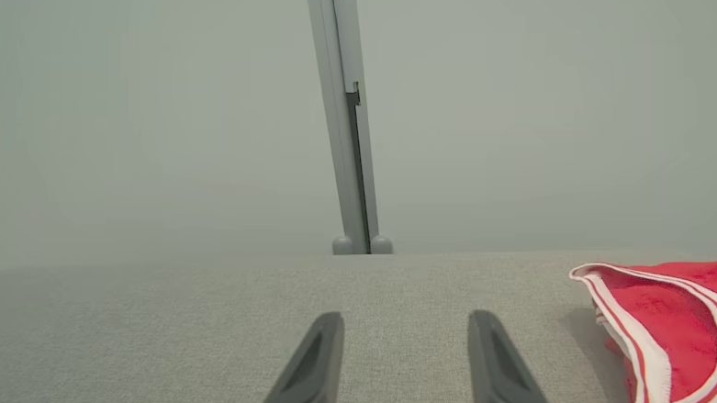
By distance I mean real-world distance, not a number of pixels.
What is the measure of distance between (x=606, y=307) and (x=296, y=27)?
62.2 centimetres

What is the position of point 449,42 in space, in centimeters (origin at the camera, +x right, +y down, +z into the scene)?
(13.4, -23.3, 71.7)

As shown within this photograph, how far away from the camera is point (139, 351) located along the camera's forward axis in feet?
1.22

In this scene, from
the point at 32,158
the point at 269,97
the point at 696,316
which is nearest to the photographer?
the point at 696,316

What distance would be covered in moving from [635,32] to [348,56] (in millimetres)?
422

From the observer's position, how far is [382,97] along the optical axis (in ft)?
2.50

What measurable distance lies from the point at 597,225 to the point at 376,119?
16.75 inches

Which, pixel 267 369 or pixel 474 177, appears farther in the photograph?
pixel 474 177

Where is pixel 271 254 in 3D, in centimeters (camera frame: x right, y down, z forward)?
(-17.7, 10.7, 91.2)

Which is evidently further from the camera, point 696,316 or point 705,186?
point 705,186

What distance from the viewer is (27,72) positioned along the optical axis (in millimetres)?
847

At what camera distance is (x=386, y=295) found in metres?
0.42

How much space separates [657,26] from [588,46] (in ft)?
0.32

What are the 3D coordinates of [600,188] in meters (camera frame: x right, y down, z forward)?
(0.406, -0.023, 0.754)

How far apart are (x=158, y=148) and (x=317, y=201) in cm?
29.3

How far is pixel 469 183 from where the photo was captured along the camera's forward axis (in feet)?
2.59

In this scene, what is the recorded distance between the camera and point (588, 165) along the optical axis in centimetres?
74.4

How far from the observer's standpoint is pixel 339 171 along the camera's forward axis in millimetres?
828

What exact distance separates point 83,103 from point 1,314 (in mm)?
486

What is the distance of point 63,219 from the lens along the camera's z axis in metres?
0.95

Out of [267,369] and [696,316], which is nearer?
[696,316]

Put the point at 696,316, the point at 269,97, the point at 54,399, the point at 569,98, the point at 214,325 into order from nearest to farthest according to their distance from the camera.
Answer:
1. the point at 696,316
2. the point at 54,399
3. the point at 214,325
4. the point at 569,98
5. the point at 269,97

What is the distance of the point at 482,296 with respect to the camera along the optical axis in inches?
15.72
